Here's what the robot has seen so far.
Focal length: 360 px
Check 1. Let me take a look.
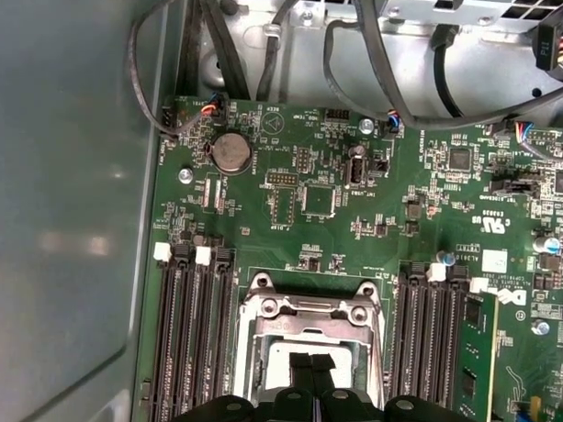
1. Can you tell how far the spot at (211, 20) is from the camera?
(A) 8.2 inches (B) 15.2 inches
(A) 8.2 inches
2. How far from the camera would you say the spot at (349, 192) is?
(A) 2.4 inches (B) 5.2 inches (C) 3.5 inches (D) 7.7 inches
(D) 7.7 inches
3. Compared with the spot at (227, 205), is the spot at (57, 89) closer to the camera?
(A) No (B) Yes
(B) Yes
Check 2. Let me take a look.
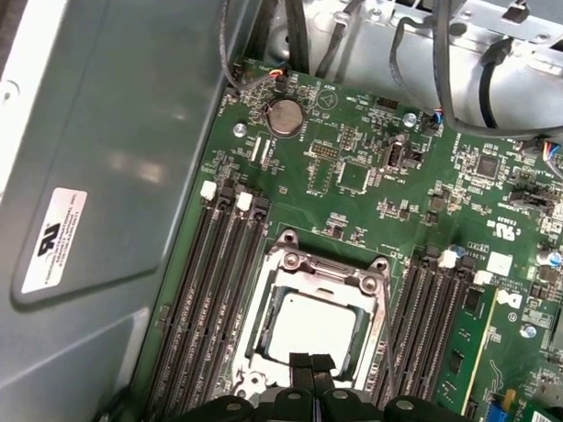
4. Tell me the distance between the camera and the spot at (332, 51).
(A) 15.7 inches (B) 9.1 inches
(B) 9.1 inches
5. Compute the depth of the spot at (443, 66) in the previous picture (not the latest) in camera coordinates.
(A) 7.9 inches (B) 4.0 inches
(A) 7.9 inches
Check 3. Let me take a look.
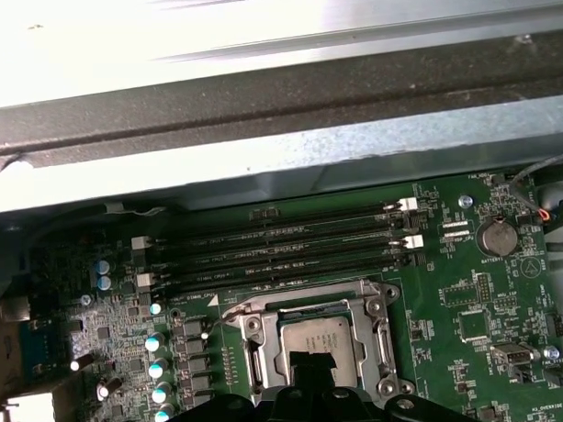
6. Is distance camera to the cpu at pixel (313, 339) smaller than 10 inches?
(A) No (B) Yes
(B) Yes
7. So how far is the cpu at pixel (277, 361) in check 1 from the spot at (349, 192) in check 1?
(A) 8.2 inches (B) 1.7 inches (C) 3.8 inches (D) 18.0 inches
(C) 3.8 inches
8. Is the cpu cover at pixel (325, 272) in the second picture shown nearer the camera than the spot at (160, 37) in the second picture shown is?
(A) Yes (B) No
(B) No
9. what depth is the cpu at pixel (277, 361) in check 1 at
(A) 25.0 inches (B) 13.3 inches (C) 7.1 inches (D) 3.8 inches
(C) 7.1 inches
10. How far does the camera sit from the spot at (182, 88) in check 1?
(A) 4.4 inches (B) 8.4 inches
(B) 8.4 inches
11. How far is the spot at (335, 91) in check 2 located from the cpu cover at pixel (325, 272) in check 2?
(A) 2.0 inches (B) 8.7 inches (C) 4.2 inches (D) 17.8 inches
(C) 4.2 inches
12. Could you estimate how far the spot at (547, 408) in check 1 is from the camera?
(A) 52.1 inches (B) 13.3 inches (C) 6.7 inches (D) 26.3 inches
(C) 6.7 inches
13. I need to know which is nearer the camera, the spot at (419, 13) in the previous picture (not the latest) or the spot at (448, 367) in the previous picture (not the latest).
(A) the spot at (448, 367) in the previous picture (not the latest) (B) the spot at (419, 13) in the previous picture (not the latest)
(A) the spot at (448, 367) in the previous picture (not the latest)
